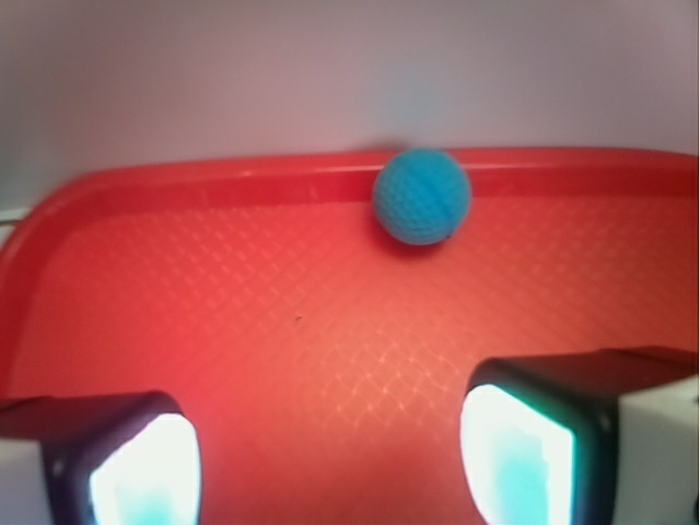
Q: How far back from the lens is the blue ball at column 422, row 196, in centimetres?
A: 15.8 centimetres.
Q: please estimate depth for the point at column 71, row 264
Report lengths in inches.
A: 7.2 inches.
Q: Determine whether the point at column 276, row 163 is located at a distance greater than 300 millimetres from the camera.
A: No.
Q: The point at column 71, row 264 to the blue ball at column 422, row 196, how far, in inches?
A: 7.1 inches.
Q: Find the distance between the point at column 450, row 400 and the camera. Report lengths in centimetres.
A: 15.2 centimetres.
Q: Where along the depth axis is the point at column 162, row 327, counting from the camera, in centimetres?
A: 16.8 centimetres.
